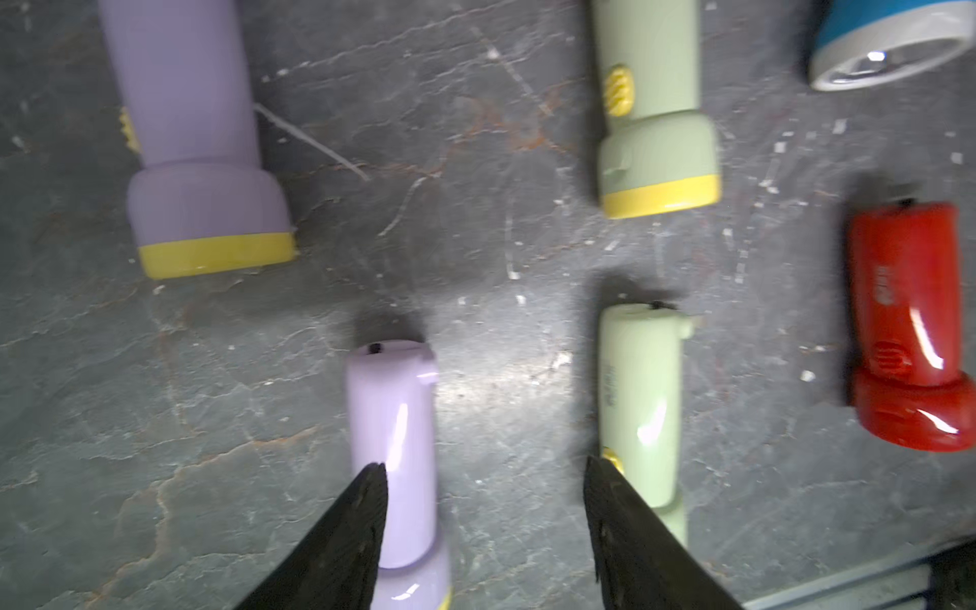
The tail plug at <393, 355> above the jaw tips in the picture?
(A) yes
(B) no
(A) yes
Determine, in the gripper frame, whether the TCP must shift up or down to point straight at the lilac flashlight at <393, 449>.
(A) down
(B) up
(A) down
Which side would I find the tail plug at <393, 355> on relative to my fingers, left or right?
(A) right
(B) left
(B) left
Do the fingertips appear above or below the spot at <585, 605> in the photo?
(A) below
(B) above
(B) above
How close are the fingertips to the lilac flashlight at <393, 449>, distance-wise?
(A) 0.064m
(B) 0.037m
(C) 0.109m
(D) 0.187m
(A) 0.064m
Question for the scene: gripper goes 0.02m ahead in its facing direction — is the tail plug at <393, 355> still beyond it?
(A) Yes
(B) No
(A) Yes
